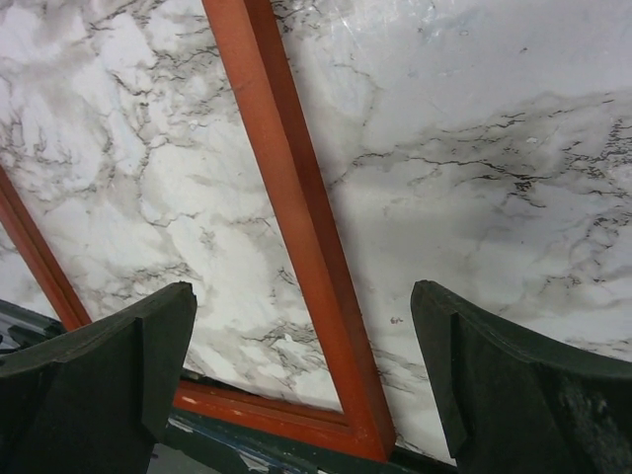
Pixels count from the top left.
The surface at (614,282) to the surface at (202,134), how far? Tell me briefly. 20.8 cm or so.
Could you estimate how far the surface at (98,391) is from the camera? Tell me briefly. 8.4 cm or so.
For the surface at (259,45) and the surface at (244,143), which is farther from the camera? Answer in a sentence. The more distant is the surface at (244,143).
How far off is the surface at (429,139) from whoever took this picture? Tell me briefly. Somewhere near 16.1 cm.
Is the distance from the camera to the surface at (614,282) smaller than the distance from the camera to the surface at (199,46)? Return a boolean. true
Tell me if the surface at (202,134) is nearer to the camera than 40 cm. Return a boolean. true
Please compute the straight-line distance between the surface at (98,391) and the surface at (199,46). Answer in a sentence. I'd say 16.9 cm.
